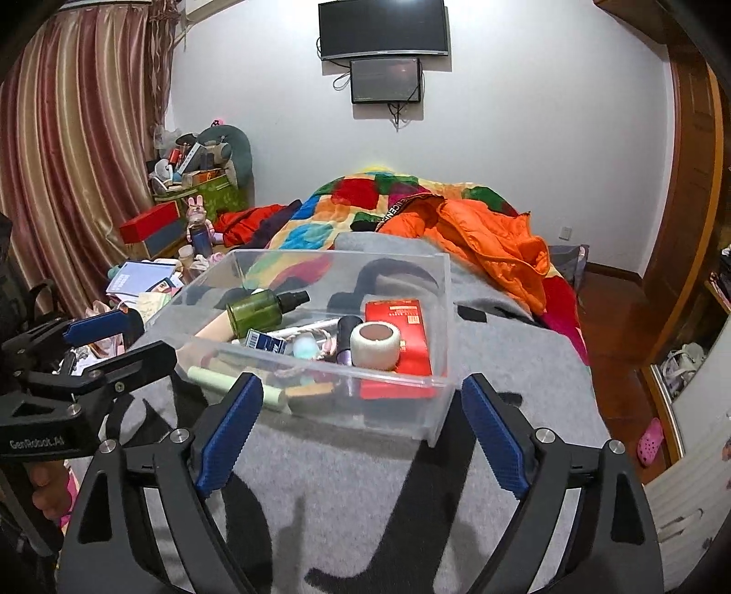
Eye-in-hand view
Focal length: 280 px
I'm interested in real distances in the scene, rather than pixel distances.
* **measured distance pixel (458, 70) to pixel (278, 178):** 1.40 metres
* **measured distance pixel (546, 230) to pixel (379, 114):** 1.32 metres
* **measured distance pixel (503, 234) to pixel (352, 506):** 0.56 metres
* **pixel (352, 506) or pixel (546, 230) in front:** Pixel (352, 506)
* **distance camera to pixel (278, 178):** 1.80 metres
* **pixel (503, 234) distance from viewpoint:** 0.52 metres
